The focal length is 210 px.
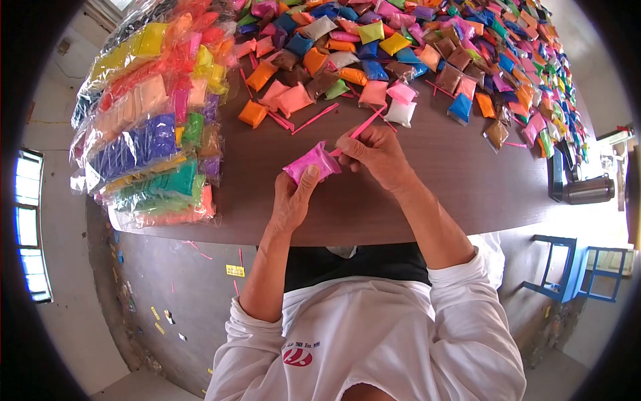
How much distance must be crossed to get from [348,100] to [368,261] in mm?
368

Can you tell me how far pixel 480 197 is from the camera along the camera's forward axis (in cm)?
33.3

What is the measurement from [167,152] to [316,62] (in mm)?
314

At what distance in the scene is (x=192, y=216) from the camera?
326mm

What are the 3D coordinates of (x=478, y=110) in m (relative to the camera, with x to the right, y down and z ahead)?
(0.337, -0.197, 0.345)

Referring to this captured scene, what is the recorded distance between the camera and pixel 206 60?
27.9 cm

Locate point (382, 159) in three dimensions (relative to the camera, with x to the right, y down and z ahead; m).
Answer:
(0.068, -0.049, 0.258)

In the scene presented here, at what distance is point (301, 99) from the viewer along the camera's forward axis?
0.350m

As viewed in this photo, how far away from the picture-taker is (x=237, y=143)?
37.4 centimetres

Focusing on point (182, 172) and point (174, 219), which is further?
point (174, 219)

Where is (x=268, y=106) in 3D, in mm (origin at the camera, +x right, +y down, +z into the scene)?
(-121, -176, 357)

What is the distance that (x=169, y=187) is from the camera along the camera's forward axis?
0.259 metres

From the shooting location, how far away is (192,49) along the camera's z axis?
0.238 meters

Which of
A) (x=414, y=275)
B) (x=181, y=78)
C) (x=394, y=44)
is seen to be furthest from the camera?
(x=414, y=275)

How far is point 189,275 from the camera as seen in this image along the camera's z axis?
1005mm

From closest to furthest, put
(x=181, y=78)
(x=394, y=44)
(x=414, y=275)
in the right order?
(x=181, y=78) → (x=394, y=44) → (x=414, y=275)

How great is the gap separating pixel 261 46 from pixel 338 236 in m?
0.466

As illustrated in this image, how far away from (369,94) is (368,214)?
22.2 cm

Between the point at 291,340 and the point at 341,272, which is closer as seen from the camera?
the point at 291,340

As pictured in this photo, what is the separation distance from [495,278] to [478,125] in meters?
0.650

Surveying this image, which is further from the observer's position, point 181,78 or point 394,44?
point 394,44

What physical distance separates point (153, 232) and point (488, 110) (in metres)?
0.862

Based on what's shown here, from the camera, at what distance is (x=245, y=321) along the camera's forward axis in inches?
11.05
